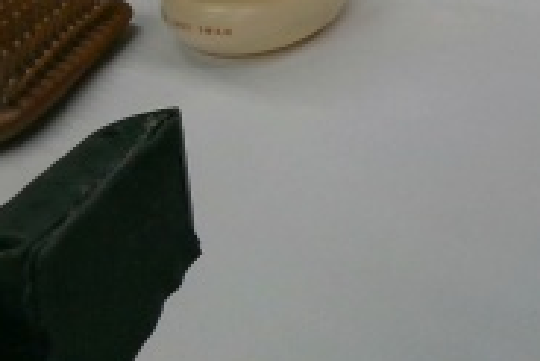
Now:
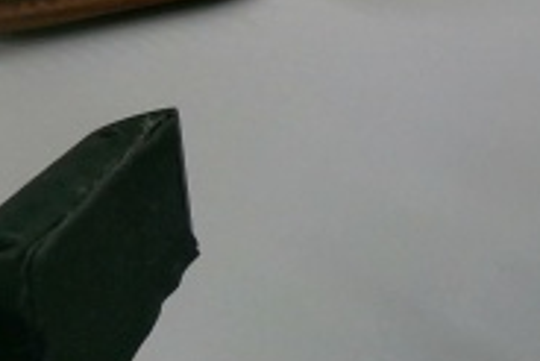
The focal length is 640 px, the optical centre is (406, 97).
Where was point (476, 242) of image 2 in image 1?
[367, 306]
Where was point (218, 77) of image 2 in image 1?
hidden
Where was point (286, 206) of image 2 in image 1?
[195, 295]
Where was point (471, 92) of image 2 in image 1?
[366, 169]
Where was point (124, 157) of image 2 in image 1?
on the gripper
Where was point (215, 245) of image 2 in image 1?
hidden
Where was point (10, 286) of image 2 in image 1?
on the gripper
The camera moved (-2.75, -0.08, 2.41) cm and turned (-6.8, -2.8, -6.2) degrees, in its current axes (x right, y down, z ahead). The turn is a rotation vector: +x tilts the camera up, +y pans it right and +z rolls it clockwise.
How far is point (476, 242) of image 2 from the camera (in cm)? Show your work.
In image 1: (367, 306)
Lens distortion: small
With the camera's turn undone = (367, 306) rotated by (6.8, 2.8, 6.2) degrees = (381, 221)
Disparity in x = 381 - 476 = -95 px
Pixels from centre = 381 - 406 = -25 px
Depth = (focal length * move right - pixels from centre * move ahead) / disparity = (640 * (-2.75) - (-25) * 2.41) / (-95) = (-1760 - (-60.25)) / (-95) = -1699.75 / (-95) = 17.9 cm
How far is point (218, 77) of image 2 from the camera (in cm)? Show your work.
In image 1: hidden, so can't triangulate
Estimated depth ≈ 23.9 cm
